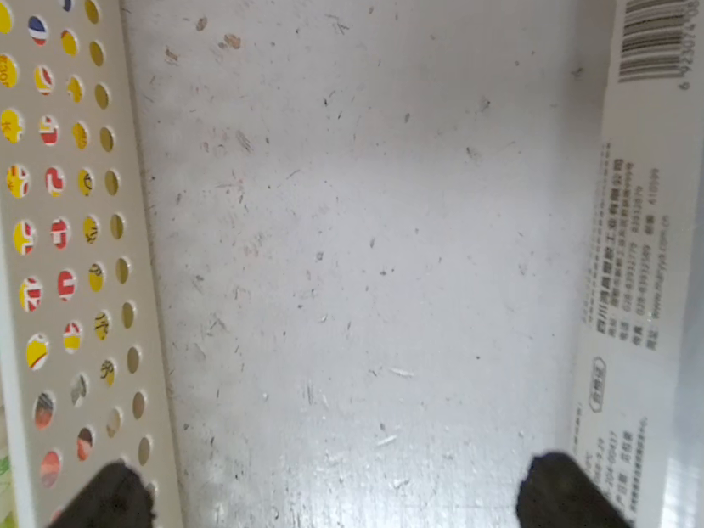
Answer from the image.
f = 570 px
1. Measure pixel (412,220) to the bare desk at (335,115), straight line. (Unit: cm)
4.4 cm
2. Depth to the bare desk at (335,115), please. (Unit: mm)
201 mm
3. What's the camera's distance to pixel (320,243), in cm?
20.8 cm
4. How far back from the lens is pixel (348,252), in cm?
20.7 cm
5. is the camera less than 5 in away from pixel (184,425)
No
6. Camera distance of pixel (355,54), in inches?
7.8 in
